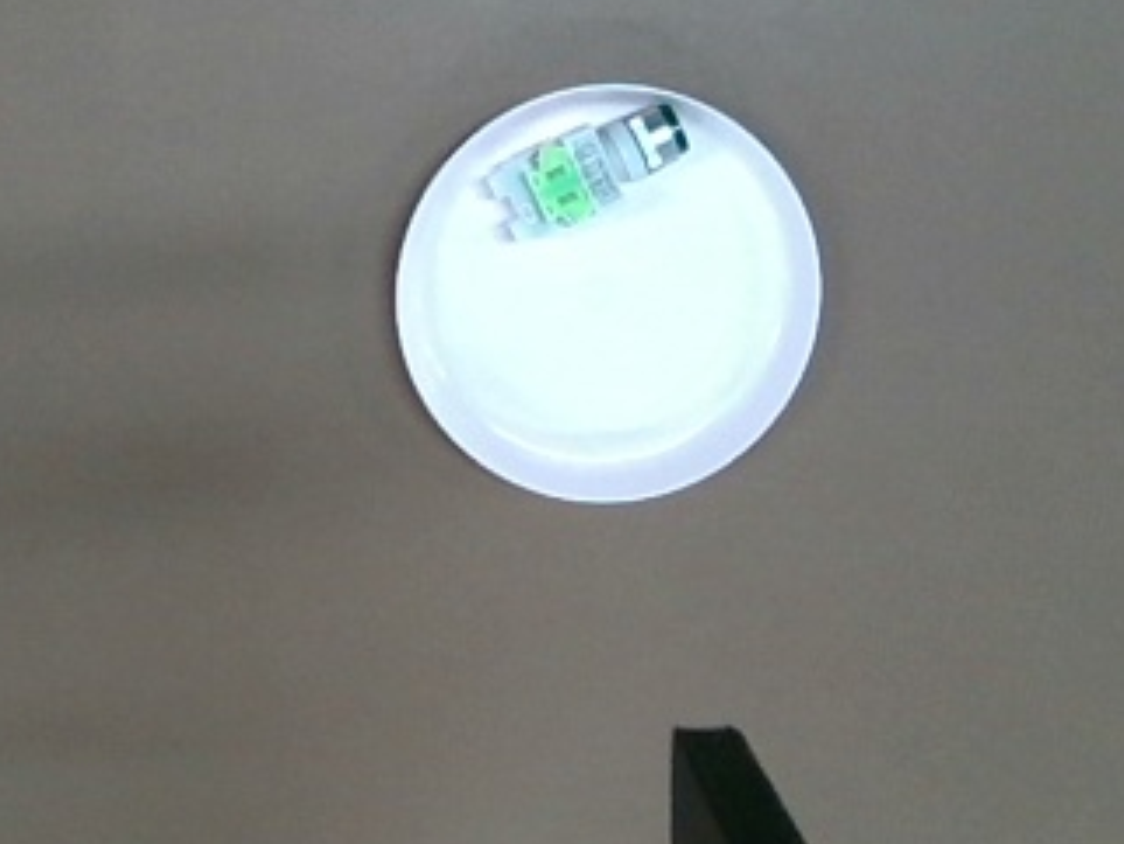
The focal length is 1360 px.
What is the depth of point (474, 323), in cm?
60.6
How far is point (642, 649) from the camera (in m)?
0.630
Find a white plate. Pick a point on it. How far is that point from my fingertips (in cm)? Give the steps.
Where the fingertips would meet: pixel (272, 758), depth ≈ 16.4 cm
White plate: pixel (607, 362), depth ≈ 60.9 cm
Forward = object depth − fingertip depth = 60.9 − 16.4 = 44.5 cm
Right of the fingertips ≈ 12.1 cm
Down from the fingertips ≈ -1.6 cm
Distance = √(forward² + right² + down²) = √(44.5² + 12.1² + (-1.6)²) = 46.1 cm
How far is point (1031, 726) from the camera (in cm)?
63.1
